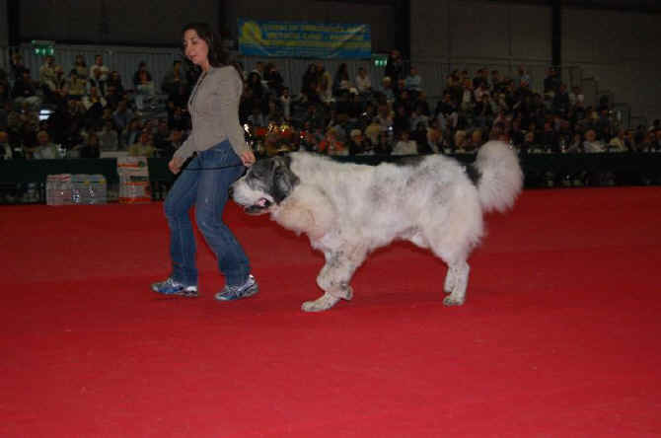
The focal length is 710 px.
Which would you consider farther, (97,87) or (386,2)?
(386,2)

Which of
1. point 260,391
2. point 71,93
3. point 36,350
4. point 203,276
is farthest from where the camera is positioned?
point 71,93

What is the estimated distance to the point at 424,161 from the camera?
20.0ft

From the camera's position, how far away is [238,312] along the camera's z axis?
18.5 ft

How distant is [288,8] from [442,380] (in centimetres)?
2472

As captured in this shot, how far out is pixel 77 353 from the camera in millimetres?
4375

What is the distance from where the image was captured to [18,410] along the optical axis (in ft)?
11.0

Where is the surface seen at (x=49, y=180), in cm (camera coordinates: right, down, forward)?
(-639, -89, 1616)

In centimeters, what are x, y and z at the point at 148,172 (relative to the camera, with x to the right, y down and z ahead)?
(-439, -113, 1714)

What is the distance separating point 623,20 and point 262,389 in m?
34.2

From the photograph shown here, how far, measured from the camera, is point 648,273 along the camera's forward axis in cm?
697

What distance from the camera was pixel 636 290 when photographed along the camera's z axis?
6148mm

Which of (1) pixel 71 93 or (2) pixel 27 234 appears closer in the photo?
(2) pixel 27 234

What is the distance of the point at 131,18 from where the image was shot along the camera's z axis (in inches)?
974

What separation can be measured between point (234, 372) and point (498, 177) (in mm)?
3252

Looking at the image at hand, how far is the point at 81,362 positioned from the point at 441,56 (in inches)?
1046

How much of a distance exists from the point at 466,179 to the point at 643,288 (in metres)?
1.85

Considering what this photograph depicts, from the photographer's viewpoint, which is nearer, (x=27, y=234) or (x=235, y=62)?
(x=235, y=62)

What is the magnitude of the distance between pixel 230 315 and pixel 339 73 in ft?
57.6

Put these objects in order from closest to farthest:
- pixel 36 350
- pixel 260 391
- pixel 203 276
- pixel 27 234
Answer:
pixel 260 391
pixel 36 350
pixel 203 276
pixel 27 234

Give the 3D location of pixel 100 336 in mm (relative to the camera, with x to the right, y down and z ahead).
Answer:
(-1560, 798, 4809)

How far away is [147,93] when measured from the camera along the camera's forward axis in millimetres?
20297

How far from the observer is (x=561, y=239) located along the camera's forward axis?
32.6 feet
